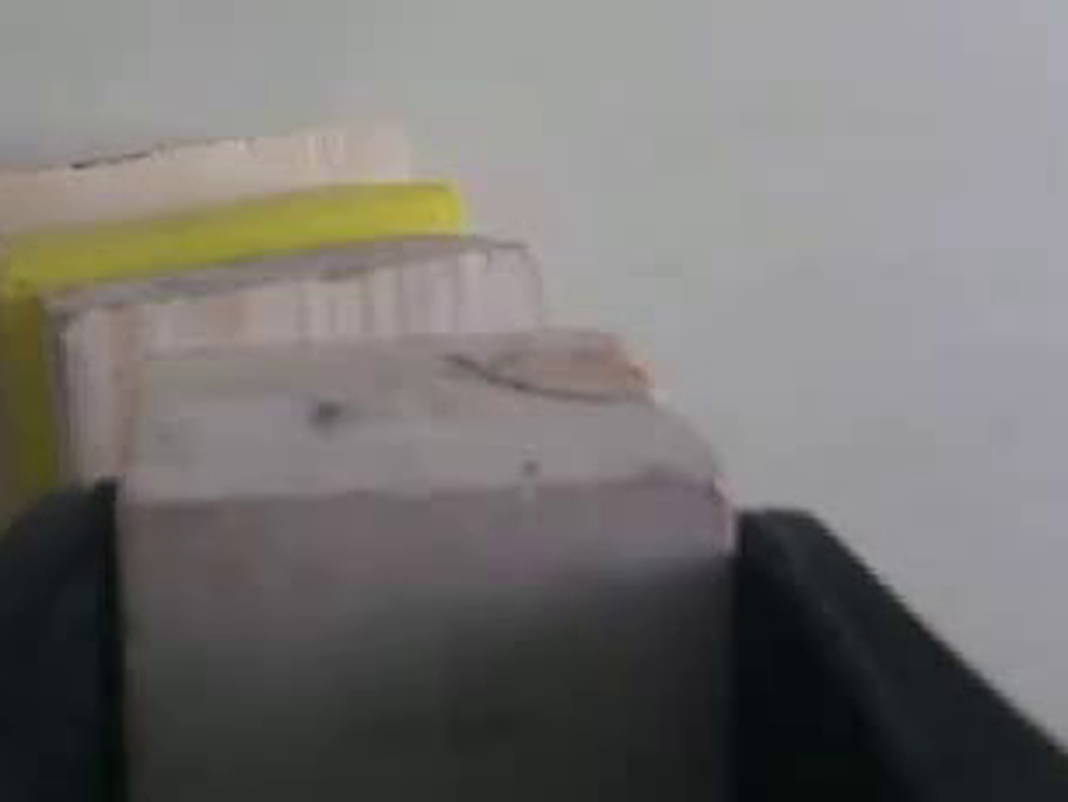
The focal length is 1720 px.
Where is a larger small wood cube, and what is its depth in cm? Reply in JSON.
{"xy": [425, 565], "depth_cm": 10.9}
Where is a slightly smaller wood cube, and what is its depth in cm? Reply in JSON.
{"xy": [411, 285], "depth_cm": 16.6}
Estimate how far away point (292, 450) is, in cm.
11.5
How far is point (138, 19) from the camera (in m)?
0.348
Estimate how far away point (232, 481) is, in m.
0.110
